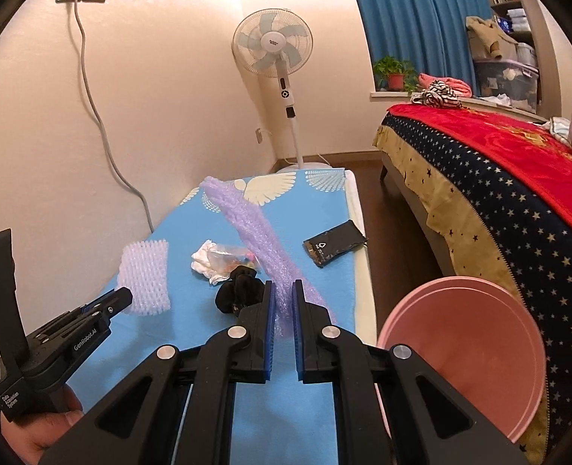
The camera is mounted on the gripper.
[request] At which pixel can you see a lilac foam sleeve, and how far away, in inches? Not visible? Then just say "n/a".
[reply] 253,234, 6.1 in
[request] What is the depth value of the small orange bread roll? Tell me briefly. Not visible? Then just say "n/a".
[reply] n/a
